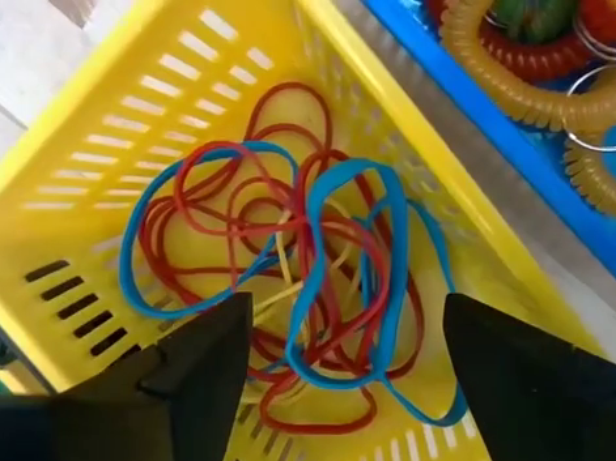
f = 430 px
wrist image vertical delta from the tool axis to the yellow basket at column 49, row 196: Up: 25 mm.
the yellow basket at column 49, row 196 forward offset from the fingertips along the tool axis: 17 mm.
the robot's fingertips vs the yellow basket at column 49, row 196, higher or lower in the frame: Lower.
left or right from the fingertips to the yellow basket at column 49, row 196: Left.
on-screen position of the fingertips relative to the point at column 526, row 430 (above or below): Above.
